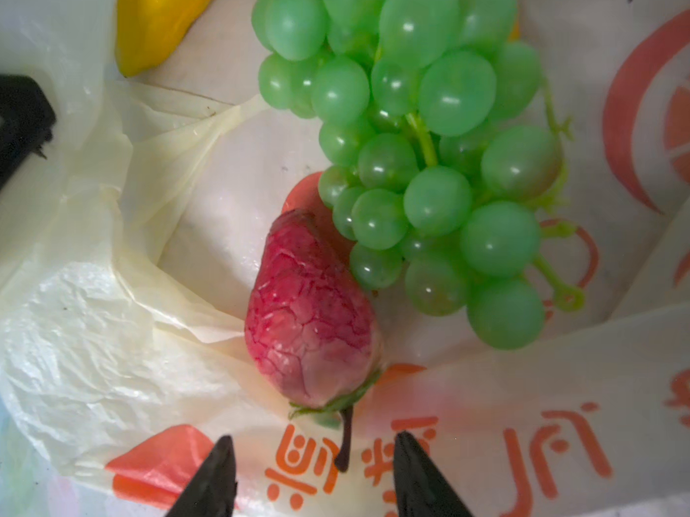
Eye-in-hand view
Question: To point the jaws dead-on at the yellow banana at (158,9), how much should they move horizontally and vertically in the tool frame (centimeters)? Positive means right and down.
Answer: (-6.9, -11.5)

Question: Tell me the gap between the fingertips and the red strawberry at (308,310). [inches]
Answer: 1.5

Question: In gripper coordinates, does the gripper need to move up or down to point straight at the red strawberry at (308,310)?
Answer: up

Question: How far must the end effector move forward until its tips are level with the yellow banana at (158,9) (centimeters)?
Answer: 11.9

